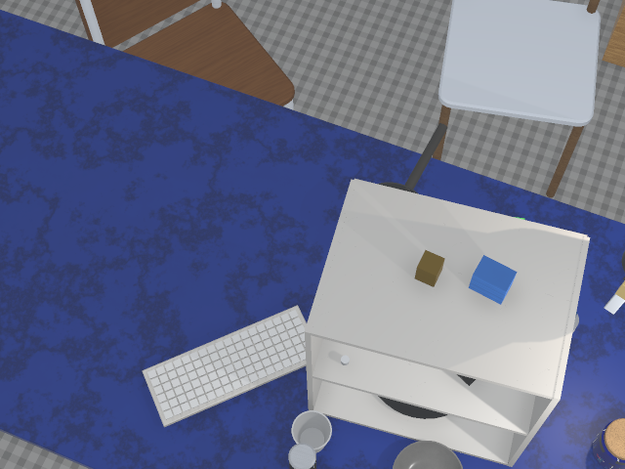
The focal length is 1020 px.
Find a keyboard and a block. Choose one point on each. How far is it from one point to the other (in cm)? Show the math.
Keyboard: at (228, 366), depth: about 213.2 cm
Block: at (429, 268), depth: about 168.2 cm
Offset across the image: about 43.2 cm
Depth offset = 213.2 - 168.2 = 45.0 cm
Straight-line distance = sqrt(offset across the image^2 + depth offset^2) = sqrt(43.2^2 + 45.0^2) = 62.4 cm
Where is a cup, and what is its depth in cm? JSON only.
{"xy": [312, 429], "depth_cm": 208.5}
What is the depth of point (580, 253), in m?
1.744
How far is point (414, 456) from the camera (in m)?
2.050
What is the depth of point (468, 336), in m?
1.680
